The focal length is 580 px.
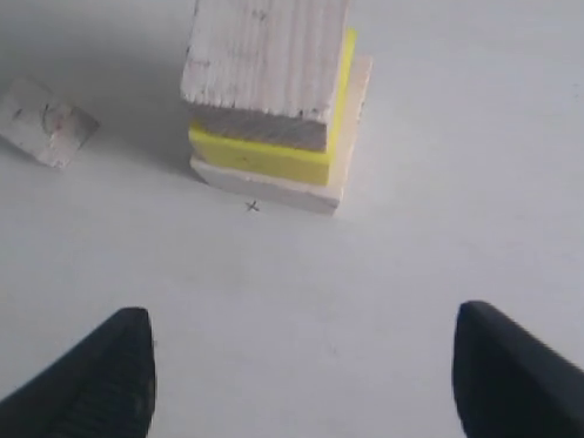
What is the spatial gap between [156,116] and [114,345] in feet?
0.976

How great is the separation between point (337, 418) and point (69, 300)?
0.182 meters

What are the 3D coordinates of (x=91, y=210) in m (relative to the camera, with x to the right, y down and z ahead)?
(-0.129, -0.005, 0.374)

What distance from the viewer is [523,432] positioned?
0.298ft

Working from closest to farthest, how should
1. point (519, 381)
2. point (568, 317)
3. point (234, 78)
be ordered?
point (519, 381), point (234, 78), point (568, 317)

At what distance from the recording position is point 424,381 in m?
0.362

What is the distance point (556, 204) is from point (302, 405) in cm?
20.3

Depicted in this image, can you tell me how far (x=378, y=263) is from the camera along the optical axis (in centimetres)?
36.7

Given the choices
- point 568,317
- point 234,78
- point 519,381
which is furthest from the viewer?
point 568,317

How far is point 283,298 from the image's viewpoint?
36.7cm

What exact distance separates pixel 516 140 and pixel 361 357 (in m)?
0.170

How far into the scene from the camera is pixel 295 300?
14.43 inches

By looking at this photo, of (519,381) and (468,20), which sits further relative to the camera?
(468,20)

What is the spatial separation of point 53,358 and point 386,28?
300 millimetres

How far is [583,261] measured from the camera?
365mm

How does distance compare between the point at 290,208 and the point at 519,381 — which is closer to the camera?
the point at 519,381

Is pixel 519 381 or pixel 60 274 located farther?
pixel 60 274

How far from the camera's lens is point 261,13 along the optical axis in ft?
0.614

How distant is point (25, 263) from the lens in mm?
373

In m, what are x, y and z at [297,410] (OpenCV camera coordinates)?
(0.004, 0.116, 0.362)

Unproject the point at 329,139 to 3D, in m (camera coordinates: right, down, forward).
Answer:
(0.015, -0.032, 0.231)

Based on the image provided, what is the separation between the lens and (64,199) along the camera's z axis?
375mm

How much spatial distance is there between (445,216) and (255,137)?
0.186m
